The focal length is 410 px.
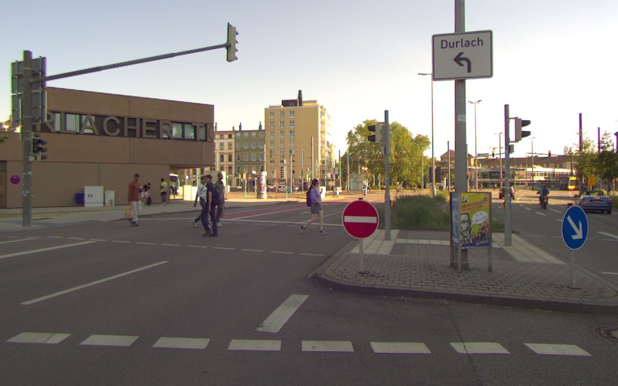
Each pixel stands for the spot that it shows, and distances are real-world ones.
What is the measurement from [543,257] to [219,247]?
6.90 meters

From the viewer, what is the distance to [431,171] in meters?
40.8

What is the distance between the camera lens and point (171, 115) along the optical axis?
100 feet

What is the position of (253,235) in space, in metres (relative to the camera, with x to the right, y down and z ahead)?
(-1.55, 1.15, 11.51)

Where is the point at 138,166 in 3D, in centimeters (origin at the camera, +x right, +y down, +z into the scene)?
(-1228, -184, 2927)

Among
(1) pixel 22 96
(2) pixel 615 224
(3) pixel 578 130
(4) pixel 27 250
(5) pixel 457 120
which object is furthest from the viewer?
(3) pixel 578 130

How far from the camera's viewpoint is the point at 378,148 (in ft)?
37.5

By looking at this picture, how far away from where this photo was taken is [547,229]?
574 inches

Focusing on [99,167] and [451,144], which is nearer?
[451,144]

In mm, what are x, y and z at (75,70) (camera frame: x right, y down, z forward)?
(-8219, -4143, 14121)

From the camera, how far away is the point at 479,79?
689cm

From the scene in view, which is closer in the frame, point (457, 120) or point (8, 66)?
point (457, 120)

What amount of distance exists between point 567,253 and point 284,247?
6257mm

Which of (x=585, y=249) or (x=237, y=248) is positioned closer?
(x=237, y=248)

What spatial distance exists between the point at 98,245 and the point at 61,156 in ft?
68.3

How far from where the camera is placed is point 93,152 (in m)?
27.5

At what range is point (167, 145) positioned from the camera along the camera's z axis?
30500 millimetres

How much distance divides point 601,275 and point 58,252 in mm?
9765

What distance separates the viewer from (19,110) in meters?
15.3

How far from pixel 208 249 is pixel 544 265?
6506mm

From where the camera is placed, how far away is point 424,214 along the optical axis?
1524cm

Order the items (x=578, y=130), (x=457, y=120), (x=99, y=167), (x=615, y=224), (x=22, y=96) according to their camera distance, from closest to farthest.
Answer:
(x=457, y=120)
(x=22, y=96)
(x=615, y=224)
(x=99, y=167)
(x=578, y=130)

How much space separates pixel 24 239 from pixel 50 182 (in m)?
18.8
